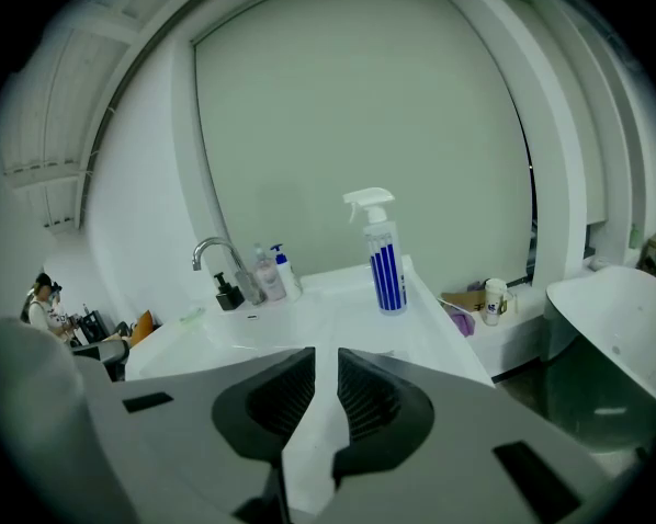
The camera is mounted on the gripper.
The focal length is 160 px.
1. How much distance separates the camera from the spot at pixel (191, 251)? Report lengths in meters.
Roughly 0.626 m.
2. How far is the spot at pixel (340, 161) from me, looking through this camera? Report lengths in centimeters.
Roughly 58.6 cm.
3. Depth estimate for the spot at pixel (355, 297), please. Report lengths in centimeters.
Roughly 43.6 cm.
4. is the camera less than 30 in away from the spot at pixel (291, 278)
Yes.
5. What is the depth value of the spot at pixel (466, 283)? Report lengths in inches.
Roughly 25.2 in.
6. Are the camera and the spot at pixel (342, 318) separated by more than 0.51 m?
No.
